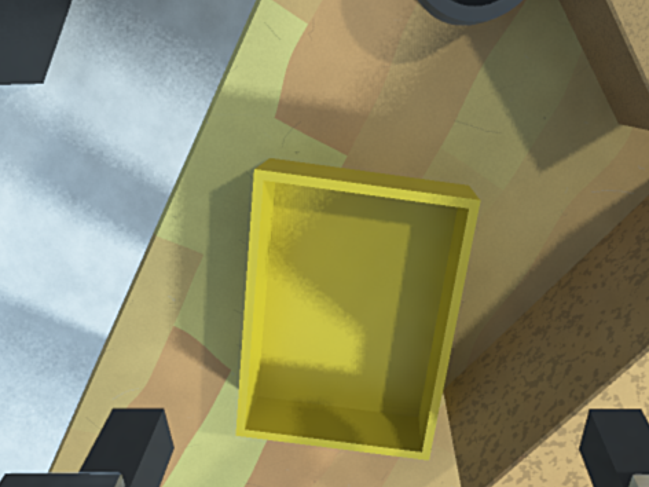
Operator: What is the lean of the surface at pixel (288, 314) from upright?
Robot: Around 90°
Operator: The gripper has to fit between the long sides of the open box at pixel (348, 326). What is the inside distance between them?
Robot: Around 6.5 cm
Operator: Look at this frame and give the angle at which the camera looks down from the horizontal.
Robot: Around 73°
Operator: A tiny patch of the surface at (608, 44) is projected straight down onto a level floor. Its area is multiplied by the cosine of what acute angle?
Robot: Around 90°
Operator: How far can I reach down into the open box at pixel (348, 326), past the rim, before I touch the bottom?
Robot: Around 2.3 cm
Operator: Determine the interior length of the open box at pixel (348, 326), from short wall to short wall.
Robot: Around 9.2 cm
